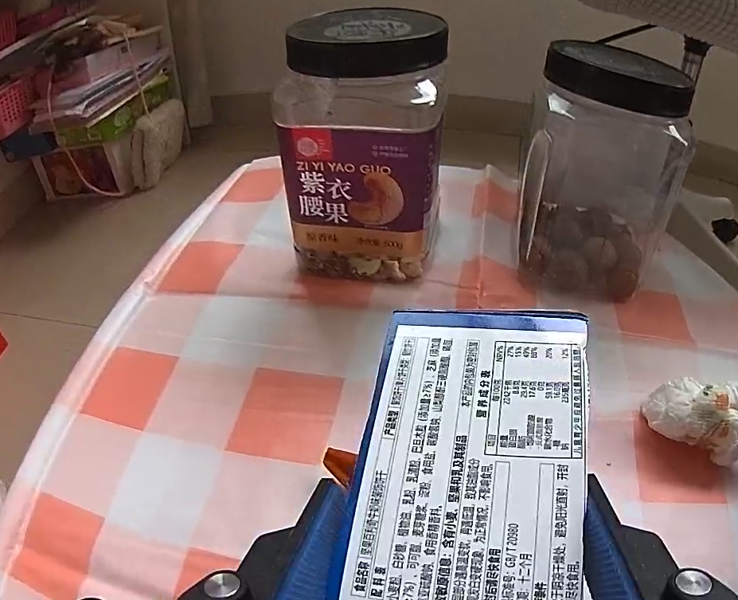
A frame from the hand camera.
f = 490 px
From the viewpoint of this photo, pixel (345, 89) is 24.6 cm away.
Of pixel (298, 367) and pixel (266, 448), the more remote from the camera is pixel (298, 367).
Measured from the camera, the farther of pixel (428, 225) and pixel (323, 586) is pixel (428, 225).
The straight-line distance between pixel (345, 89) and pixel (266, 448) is 19.2 cm.
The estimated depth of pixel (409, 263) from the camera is 32.5 cm.
